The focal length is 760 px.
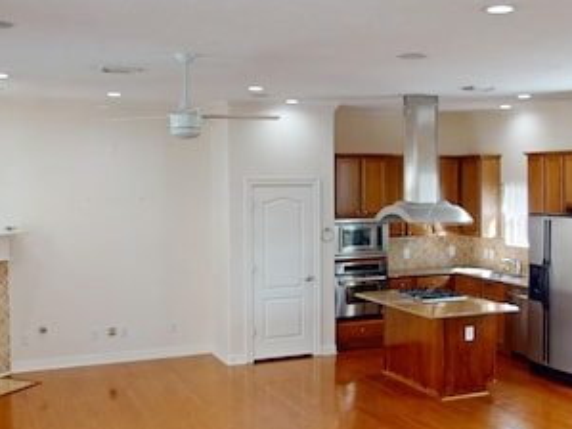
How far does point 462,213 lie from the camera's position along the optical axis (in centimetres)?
789

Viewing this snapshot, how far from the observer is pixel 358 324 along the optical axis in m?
9.05

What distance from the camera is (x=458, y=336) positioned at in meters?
6.96

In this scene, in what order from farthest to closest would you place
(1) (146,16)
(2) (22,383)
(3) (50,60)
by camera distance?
(2) (22,383) > (3) (50,60) > (1) (146,16)

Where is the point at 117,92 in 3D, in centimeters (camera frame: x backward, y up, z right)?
(-747, 118, -162)

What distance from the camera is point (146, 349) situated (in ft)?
28.8

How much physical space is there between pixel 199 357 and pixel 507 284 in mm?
3596

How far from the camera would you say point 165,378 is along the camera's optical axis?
7909 mm

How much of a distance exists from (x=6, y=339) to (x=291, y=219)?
3.26m

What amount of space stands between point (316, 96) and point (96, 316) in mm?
3445

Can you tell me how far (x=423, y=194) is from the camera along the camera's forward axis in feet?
26.1

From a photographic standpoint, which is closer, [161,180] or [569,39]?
[569,39]

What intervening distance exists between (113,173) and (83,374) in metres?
2.18

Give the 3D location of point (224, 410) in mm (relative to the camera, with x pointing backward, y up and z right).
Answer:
(-6753, -1728, -530)

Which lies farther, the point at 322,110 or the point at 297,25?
the point at 322,110

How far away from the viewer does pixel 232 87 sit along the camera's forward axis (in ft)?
22.8

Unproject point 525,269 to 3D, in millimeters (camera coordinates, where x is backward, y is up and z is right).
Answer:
(-8927, -660, 2890)

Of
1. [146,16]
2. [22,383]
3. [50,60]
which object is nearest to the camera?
[146,16]

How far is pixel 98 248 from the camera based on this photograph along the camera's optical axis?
8.52 metres

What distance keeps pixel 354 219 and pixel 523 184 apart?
207cm

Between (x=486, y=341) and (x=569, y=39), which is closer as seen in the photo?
(x=569, y=39)

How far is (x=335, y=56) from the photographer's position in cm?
514

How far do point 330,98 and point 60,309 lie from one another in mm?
3697
